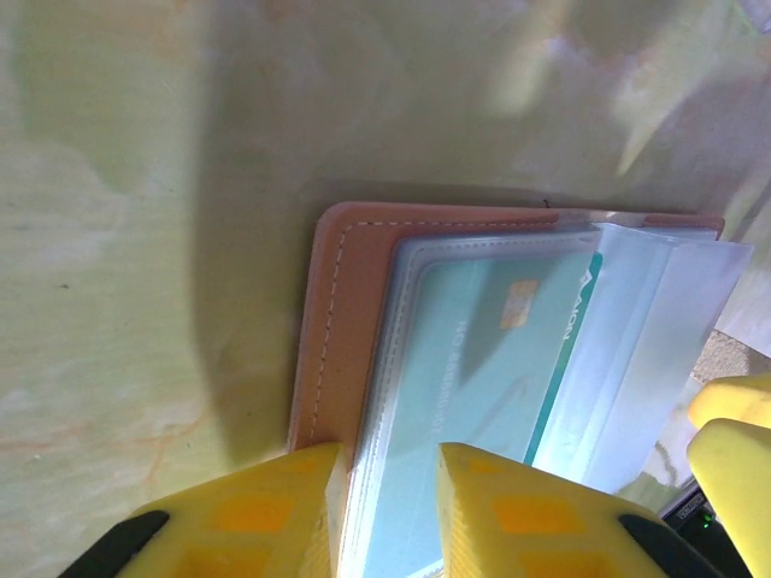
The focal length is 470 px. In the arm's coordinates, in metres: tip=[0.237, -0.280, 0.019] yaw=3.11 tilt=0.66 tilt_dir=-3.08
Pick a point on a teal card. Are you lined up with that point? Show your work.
Teal card: pixel (482, 361)
Going straight down, the gripper lands at: (390, 436)
Offset right in the picture ≈ 0.022 m
Offset up in the picture ≈ 0.012 m
Picture right, in the arm's axes = (cos(yaw), sin(yaw)) = (cos(3.11), sin(3.11)) = (-1.000, 0.032)
Picture up, in the arm's axes = (-sin(yaw), cos(yaw)) = (-0.032, -1.000)
Move = offset right · picture right + offset up · picture up = 0.022 · (-1.000, 0.032) + 0.012 · (-0.032, -1.000) = (-0.022, -0.011) m
Goal = tip + move = (0.237, -0.280) + (-0.022, -0.011) = (0.215, -0.291) m
Length of the move = √((-0.022)² + (-0.011)²) = 0.025 m
Lined up (within 0.02 m)? 0.025 ≥ 0.02, so no
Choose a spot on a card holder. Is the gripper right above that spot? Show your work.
Card holder: pixel (333, 325)
Going straight down, the gripper lands at: (390, 436)
Offset right in the picture ≈ -0.011 m
Offset up in the picture ≈ 0.029 m
Picture right, in the arm's axes = (cos(yaw), sin(yaw)) = (cos(3.11), sin(3.11)) = (-1.000, 0.032)
Picture up, in the arm's axes = (-sin(yaw), cos(yaw)) = (-0.032, -1.000)
Move = offset right · picture right + offset up · picture up = -0.011 · (-1.000, 0.032) + 0.029 · (-0.032, -1.000) = (0.010, -0.029) m
Goal = tip + move = (0.237, -0.280) + (0.010, -0.029) = (0.247, -0.309) m
Length of the move = √(0.010² + (-0.029)²) = 0.031 m
Lined up (within 0.02 m)? 0.031 ≥ 0.02, so no
